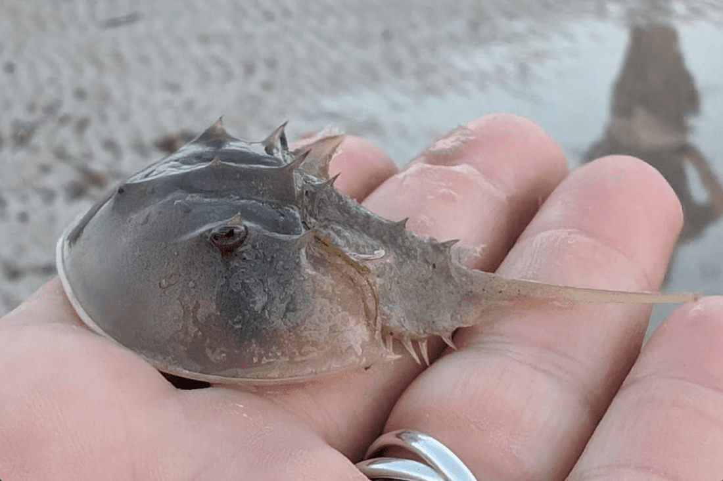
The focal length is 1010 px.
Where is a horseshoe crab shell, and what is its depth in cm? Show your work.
Location: (269, 267)
Edges: (57, 246), (691, 298)
Apparent size = √((691 - 57)² + (298 - 246)²) = 636 px
Real size ≈ 8.0 cm
Distance = focal length · real size / apparent size = 1010 · 8.0 / 636 = 12.7 cm
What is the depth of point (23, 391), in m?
0.12
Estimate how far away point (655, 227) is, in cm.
14.8
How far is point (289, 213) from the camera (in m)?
0.13
